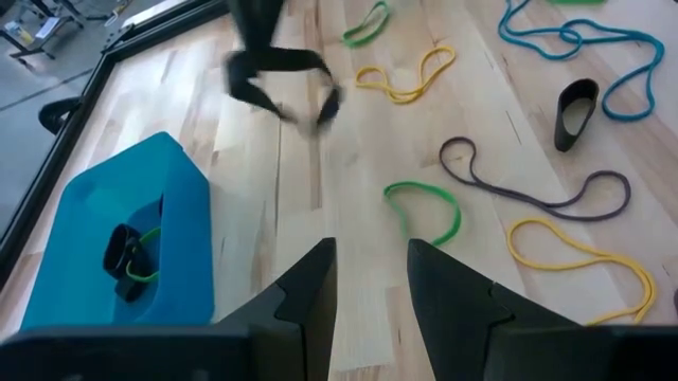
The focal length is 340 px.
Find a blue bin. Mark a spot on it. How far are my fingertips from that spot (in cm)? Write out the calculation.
Where the fingertips would meet: at (373, 254), depth ≈ 11.0 cm
Blue bin: at (111, 196), depth ≈ 36.2 cm
Forward = object depth − fingertip depth = 36.2 − 11.0 = 25.2 cm
Right of the fingertips ≈ -25.5 cm
Down from the fingertips ≈ -1.7 cm
Straight-line distance = √(forward² + right² + down²) = √(25.2² + (-25.5)² + (-1.7)²) = 35.9 cm
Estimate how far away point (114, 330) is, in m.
0.035
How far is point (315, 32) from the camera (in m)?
0.450
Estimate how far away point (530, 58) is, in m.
0.301
